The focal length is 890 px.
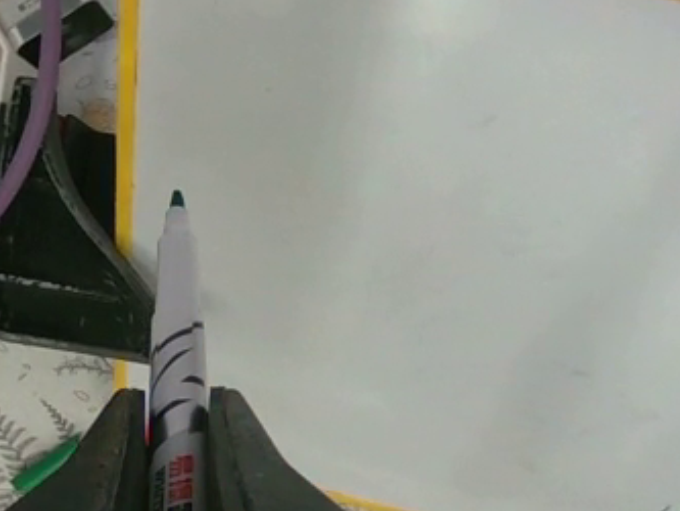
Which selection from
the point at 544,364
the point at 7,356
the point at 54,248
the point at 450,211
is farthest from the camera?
the point at 7,356

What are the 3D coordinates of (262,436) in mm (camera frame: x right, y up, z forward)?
(-11, -25, 121)

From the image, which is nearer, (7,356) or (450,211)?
(450,211)

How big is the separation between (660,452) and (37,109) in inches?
10.91

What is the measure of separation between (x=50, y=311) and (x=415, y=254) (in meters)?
0.137

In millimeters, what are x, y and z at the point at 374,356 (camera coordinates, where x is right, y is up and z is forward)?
(12, -40, 355)

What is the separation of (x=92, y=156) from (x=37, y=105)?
0.110 meters

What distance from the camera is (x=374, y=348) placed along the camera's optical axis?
353 millimetres

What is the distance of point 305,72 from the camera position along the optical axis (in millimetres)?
271

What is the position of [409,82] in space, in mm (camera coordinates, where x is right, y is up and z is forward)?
(19, 51, 271)

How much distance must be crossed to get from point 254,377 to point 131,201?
0.332 feet

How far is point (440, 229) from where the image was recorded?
1.011 feet

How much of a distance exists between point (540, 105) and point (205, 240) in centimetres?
12.2

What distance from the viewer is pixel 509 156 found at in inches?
11.26

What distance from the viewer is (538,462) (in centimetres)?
39.0

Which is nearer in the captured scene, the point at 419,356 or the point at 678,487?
the point at 419,356

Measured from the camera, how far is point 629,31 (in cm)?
25.6

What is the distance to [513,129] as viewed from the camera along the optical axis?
0.916 feet

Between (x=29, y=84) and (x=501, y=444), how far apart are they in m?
0.241

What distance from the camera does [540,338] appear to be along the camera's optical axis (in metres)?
0.340

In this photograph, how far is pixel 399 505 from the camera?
1.403 ft

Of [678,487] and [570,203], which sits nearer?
[570,203]

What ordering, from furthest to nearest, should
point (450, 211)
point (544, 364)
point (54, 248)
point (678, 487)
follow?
point (678, 487) → point (544, 364) → point (54, 248) → point (450, 211)
